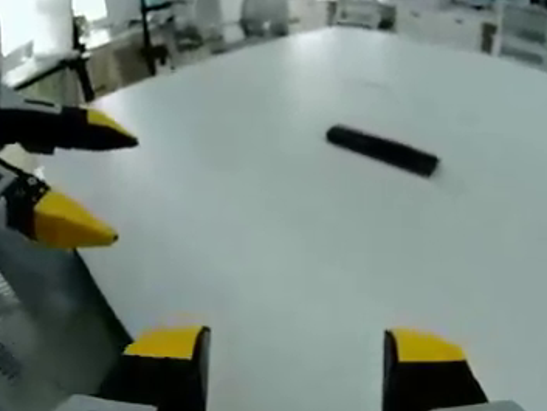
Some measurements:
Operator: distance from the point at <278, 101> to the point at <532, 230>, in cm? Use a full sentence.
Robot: As the crow flies, the point at <278, 101> to the point at <532, 230> is 43.4 cm.
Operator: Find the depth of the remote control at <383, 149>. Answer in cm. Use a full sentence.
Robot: In camera coordinates, the remote control at <383, 149> has a depth of 37.7 cm.
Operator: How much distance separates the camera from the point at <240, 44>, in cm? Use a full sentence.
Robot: The range from the camera to the point at <240, 44> is 218.6 cm.
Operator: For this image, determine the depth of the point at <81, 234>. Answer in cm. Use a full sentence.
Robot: The range from the camera to the point at <81, 234> is 16.4 cm.
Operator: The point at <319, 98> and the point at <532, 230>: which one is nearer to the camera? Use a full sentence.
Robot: Of the point at <319, 98> and the point at <532, 230>, nearest the camera position is the point at <532, 230>.
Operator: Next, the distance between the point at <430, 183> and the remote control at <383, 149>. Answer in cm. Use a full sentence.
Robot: Going straight from the point at <430, 183> to the remote control at <383, 149> covers 7.4 cm.
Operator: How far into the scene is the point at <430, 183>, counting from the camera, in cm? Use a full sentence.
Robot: The point at <430, 183> lies at roughly 33.4 cm from the camera.
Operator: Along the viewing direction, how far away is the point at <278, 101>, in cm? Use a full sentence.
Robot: The range from the camera to the point at <278, 101> is 54.0 cm.
